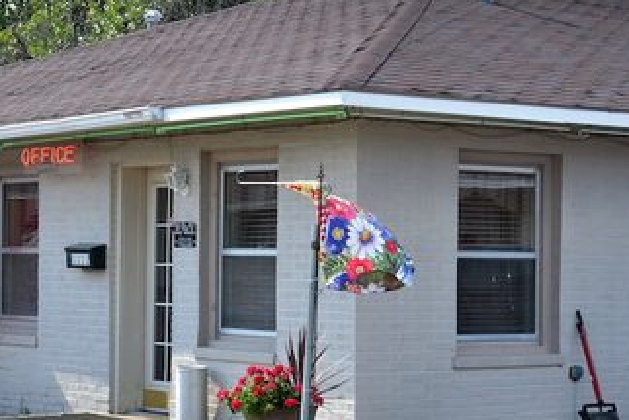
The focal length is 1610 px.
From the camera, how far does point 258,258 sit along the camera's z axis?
45.4 feet

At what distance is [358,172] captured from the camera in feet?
41.1

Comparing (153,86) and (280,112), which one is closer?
(280,112)

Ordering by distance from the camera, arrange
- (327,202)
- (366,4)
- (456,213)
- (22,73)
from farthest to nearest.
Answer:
(22,73), (366,4), (456,213), (327,202)

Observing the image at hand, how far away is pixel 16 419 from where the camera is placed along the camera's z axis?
14.5 meters

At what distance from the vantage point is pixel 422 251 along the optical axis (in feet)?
42.6

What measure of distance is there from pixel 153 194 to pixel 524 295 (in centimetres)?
367

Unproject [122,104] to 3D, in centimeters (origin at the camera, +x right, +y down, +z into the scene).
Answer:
(-171, -94, 1431)

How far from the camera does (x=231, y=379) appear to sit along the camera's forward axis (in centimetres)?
1372

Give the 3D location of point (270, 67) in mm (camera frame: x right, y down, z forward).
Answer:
(-378, -1215, 13810)

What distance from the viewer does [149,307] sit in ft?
49.8

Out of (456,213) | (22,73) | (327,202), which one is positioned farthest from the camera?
(22,73)

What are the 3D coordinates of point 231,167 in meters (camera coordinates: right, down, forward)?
(-0.73, -0.38, 14.10)

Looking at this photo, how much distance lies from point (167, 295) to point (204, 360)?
4.13 ft

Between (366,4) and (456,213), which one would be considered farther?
(366,4)

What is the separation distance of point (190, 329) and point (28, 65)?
7.79 m

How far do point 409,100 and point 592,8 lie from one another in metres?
5.83

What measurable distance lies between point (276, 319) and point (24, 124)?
10.8ft

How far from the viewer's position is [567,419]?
1375cm

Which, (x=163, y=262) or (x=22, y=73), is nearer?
(x=163, y=262)

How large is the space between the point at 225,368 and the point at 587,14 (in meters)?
5.71

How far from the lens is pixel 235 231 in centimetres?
1409

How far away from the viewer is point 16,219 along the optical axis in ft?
54.8
